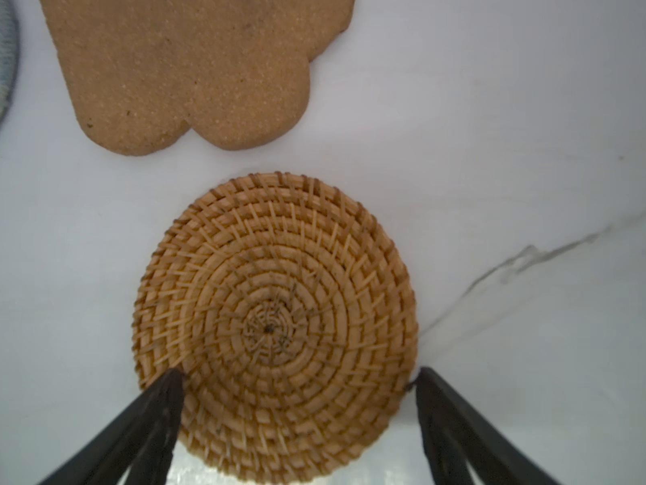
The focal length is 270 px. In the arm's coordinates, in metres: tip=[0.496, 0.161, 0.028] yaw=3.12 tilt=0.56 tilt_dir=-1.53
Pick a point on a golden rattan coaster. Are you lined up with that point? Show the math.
Golden rattan coaster: pixel (275, 300)
Spot straight below the gripper: (299, 384)
Gap right in the image ≈ -0.010 m
Gap up in the image ≈ 0.028 m
Image right, in the arm's axes = (cos(yaw), sin(yaw)) = (cos(3.12), sin(3.12)) = (-1.000, 0.022)
Image up, in the arm's axes = (-sin(yaw), cos(yaw)) = (-0.022, -1.000)
Move = gap right × image right + gap up × image up = -0.010 × (-1.000, 0.022) + 0.028 × (-0.022, -1.000) = (0.009, -0.028) m
New position = tip + move = (0.496, 0.161) + (0.009, -0.028) = (0.505, 0.133) m
Distance to move = √(0.009² + (-0.028)²) = 0.029 m
Lined up (within 0.02 m)? 0.029 ≥ 0.02, so no
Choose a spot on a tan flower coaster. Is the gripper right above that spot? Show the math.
Tan flower coaster: pixel (167, 66)
Spot straight below the gripper: (299, 384)
Gap right in the image ≈ -0.051 m
Gap up in the image ≈ 0.110 m
Image right, in the arm's axes = (cos(yaw), sin(yaw)) = (cos(3.12), sin(3.12)) = (-1.000, 0.022)
Image up, in the arm's axes = (-sin(yaw), cos(yaw)) = (-0.022, -1.000)
Move = gap right × image right + gap up × image up = -0.051 × (-1.000, 0.022) + 0.110 × (-0.022, -1.000) = (0.049, -0.111) m
New position = tip + move = (0.496, 0.161) + (0.049, -0.111) = (0.545, 0.050) m
Distance to move = √(0.049² + (-0.111)²) = 0.121 m
Lined up (within 0.02 m)? 0.121 ≥ 0.02, so no
